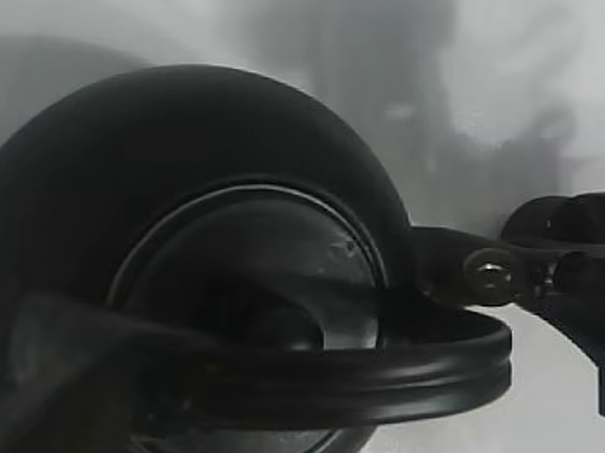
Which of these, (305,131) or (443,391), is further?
(305,131)

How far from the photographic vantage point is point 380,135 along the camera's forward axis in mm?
335

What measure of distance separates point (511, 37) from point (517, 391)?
0.156m

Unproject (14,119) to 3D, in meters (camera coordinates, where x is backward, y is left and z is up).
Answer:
(-0.282, 0.090, 0.034)

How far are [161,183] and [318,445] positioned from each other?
85mm

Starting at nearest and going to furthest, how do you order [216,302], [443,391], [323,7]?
1. [443,391]
2. [216,302]
3. [323,7]

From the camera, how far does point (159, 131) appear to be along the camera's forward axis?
0.669 feet

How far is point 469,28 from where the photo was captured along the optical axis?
348 mm

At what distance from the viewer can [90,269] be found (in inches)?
7.96

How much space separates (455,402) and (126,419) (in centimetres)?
6.7

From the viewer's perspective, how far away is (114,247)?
202 mm

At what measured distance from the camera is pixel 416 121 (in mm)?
341

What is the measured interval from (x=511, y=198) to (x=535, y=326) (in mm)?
59

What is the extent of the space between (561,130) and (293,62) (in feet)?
0.434

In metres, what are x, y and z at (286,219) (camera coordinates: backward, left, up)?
(-0.203, 0.004, 0.002)

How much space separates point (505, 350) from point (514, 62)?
8.32 inches

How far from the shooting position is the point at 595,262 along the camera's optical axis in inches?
10.13

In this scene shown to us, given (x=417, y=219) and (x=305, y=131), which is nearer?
(x=305, y=131)

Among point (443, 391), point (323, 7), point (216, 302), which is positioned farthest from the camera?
point (323, 7)

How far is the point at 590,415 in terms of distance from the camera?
15.38 inches

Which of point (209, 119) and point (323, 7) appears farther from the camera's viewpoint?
point (323, 7)

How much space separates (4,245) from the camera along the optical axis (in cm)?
21.0

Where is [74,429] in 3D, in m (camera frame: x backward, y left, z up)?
(-0.108, 0.027, -0.024)
